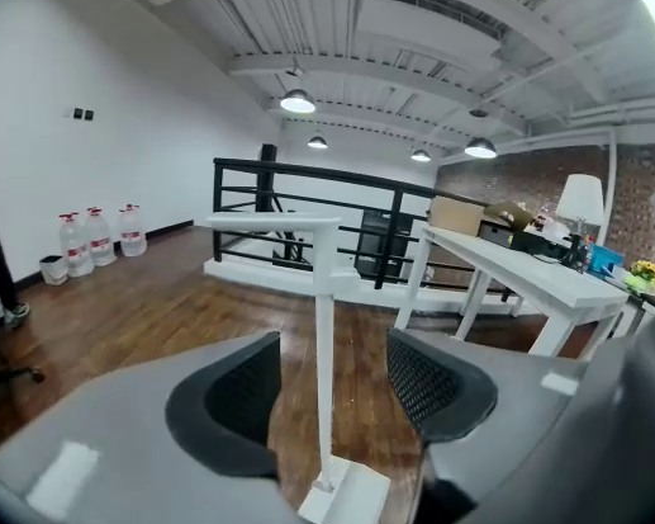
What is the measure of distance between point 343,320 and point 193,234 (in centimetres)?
236.1

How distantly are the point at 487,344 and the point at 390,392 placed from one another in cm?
95.8

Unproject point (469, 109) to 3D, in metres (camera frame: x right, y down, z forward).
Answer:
(2.360, -2.460, 2.115)

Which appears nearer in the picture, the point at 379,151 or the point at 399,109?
the point at 399,109

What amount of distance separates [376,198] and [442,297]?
410.2 centimetres

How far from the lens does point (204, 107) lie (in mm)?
2037

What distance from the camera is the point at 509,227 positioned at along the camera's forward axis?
0.649 metres

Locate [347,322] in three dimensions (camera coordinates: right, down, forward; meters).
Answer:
(0.137, 0.418, 1.290)

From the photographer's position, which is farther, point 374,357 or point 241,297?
point 241,297

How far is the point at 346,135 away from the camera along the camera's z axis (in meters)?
4.638

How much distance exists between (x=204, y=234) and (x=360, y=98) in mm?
4116

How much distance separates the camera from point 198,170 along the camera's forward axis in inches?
97.87

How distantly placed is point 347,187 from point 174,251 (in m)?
4.425

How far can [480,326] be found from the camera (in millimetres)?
1351

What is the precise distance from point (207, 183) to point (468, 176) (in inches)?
239.45

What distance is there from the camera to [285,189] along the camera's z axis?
5.155m

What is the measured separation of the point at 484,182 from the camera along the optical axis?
351.2 cm

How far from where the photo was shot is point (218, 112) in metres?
2.355

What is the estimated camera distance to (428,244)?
2.988 feet

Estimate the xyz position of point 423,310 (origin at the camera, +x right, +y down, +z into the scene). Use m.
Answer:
(0.834, 0.435, 1.558)

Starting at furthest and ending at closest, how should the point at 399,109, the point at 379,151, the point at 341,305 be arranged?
the point at 379,151
the point at 399,109
the point at 341,305

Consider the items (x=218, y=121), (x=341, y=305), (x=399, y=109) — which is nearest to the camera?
(x=341, y=305)

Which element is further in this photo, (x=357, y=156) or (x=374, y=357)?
(x=357, y=156)
